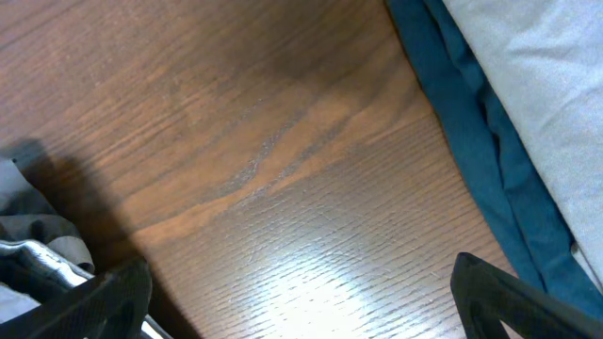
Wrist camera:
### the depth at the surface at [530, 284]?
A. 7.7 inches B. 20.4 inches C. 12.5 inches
A

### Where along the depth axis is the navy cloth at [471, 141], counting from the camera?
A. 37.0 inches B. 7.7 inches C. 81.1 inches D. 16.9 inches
B

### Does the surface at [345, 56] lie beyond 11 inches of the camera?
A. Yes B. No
B

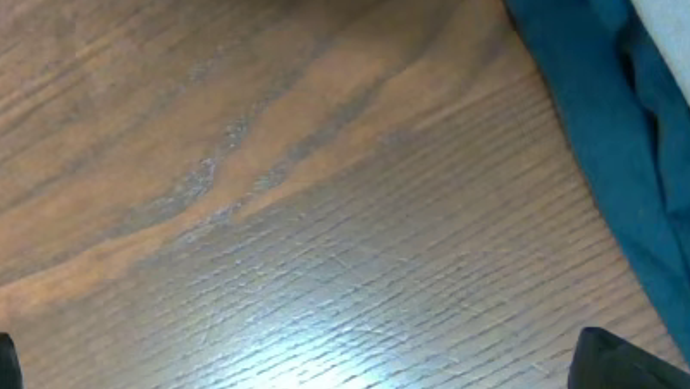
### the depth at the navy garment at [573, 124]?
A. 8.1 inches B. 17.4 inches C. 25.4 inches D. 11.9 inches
A

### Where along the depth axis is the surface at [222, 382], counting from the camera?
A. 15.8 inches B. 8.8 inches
B

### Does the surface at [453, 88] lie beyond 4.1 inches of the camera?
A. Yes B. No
A

